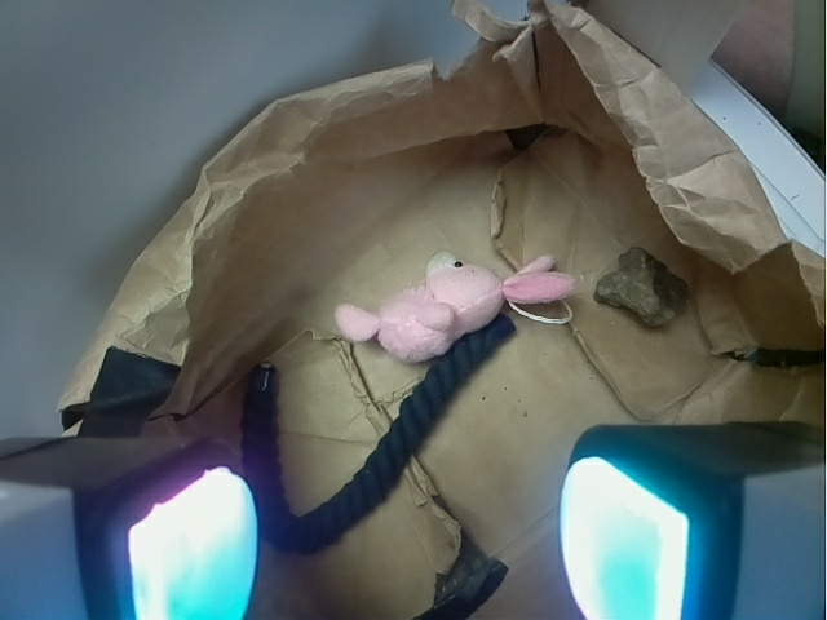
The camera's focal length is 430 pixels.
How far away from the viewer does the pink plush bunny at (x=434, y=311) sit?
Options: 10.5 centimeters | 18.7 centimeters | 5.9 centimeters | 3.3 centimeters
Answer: 18.7 centimeters
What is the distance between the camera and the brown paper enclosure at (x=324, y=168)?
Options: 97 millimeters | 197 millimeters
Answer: 197 millimeters
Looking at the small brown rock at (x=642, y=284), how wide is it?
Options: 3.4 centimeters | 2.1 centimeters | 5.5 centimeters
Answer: 3.4 centimeters
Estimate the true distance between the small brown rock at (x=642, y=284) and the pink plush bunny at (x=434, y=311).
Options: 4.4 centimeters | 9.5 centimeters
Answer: 9.5 centimeters
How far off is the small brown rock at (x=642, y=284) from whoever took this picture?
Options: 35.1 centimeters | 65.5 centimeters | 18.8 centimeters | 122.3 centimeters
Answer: 18.8 centimeters
